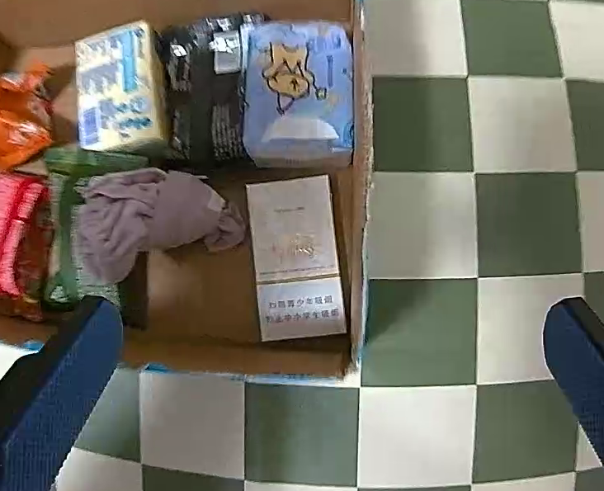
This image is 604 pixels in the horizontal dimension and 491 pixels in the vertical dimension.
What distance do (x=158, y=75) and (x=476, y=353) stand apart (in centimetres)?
29.2

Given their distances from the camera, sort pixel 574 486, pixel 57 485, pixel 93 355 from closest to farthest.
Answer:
1. pixel 93 355
2. pixel 574 486
3. pixel 57 485

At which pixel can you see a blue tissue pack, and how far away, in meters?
(299, 91), 0.318 meters

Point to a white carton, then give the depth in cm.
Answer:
(294, 256), 32.2 cm

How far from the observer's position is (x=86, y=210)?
285 millimetres

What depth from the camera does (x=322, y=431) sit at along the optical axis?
0.332m

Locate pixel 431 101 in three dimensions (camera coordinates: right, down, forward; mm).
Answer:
(93, -102, 347)

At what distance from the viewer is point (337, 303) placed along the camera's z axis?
317mm

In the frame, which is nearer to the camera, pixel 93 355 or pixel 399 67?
pixel 93 355

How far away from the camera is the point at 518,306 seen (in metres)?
0.325

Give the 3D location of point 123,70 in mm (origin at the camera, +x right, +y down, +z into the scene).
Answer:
(-126, -117, 324)

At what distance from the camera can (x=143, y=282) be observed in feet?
1.146

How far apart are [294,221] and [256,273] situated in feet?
0.136

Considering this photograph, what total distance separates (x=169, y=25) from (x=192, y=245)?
0.170 meters

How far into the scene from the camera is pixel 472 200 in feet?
1.103

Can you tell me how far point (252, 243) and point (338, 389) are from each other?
4.46 inches

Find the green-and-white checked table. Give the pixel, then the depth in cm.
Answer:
[542,173], 33.2 cm

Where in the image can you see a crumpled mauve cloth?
[150,219]

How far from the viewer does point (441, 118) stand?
13.58 inches

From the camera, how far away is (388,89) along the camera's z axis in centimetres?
35.2

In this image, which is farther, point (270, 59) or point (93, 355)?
point (270, 59)
